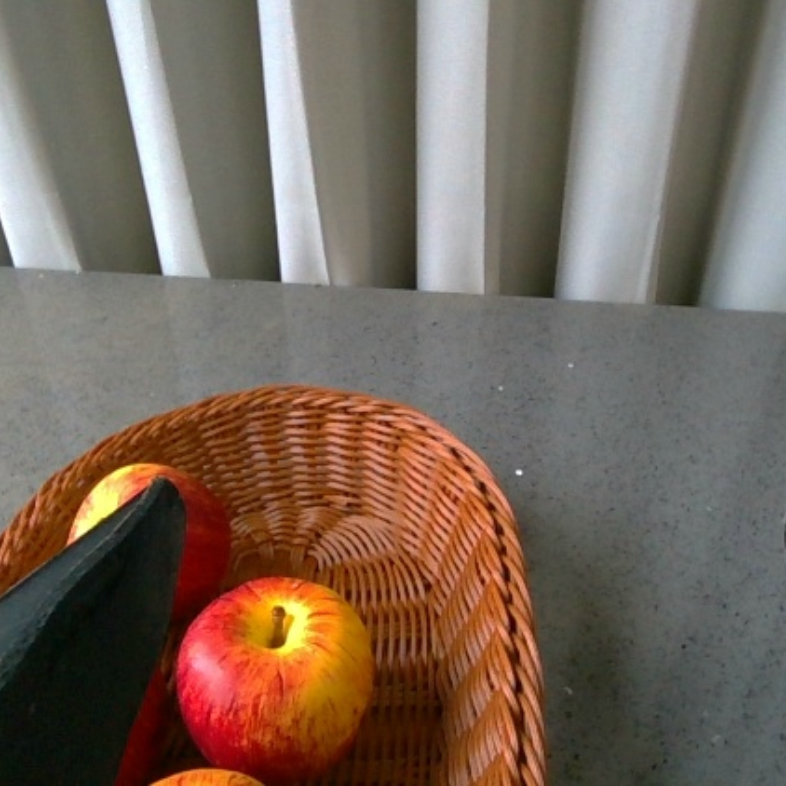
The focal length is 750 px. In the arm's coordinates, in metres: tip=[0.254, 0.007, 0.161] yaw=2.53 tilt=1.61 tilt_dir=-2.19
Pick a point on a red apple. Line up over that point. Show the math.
Red apple: at (276, 660)
Spot straight below the gripper: below the image
Gap right in the image ≈ -0.052 m
Gap up in the image ≈ 0.100 m
Image right, in the arm's axes = (cos(yaw), sin(yaw)) = (cos(2.53), sin(2.53)) = (-0.819, 0.574)
Image up, in the arm's axes = (-sin(yaw), cos(yaw)) = (-0.574, -0.819)
Move = gap right · image right + gap up · image up = -0.052 · (-0.819, 0.574) + 0.100 · (-0.574, -0.819) = (-0.015, -0.112) m
New position = tip + move = (0.254, 0.007) + (-0.015, -0.112) = (0.239, -0.105) m
Distance to move = √((-0.015)² + (-0.112)²) = 0.113 m
Lined up before the move (within 0.02 m)? 0.113 ≥ 0.02, so no
